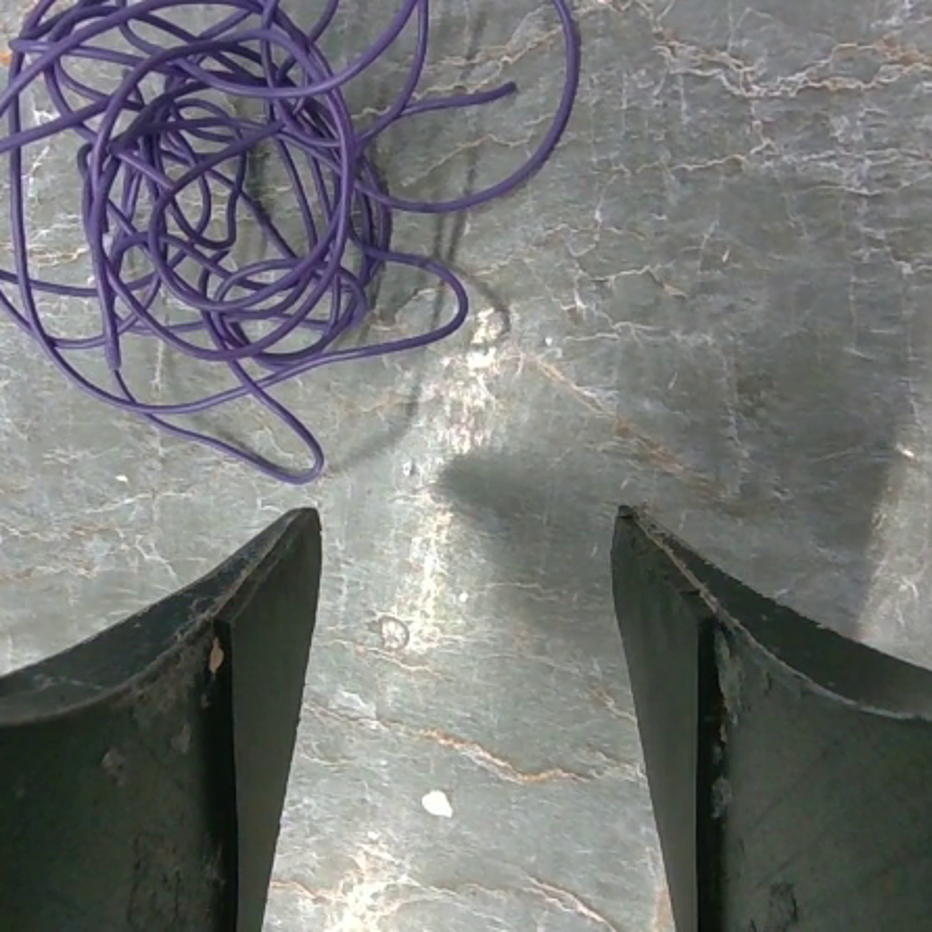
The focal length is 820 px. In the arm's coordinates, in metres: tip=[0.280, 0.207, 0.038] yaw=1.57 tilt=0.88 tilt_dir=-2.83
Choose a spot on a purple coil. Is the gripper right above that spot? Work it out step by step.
Purple coil: pixel (291, 324)
Going straight down, the gripper lands at: (507, 510)
Offset right in the picture ≈ -0.032 m
Offset up in the picture ≈ 0.038 m
Picture right, in the arm's axes = (cos(yaw), sin(yaw)) = (cos(1.57), sin(1.57)) = (0.001, 1.000)
Picture up, in the arm's axes = (-sin(yaw), cos(yaw)) = (-1.000, 0.001)
Move = offset right · picture right + offset up · picture up = -0.032 · (0.001, 1.000) + 0.038 · (-1.000, 0.001) = (-0.038, -0.032) m
New position = tip + move = (0.280, 0.207) + (-0.038, -0.032) = (0.242, 0.175) m
Length of the move = √((-0.038)² + (-0.032)²) = 0.050 m
Lined up (within 0.02 m)? 0.050 ≥ 0.02, so no
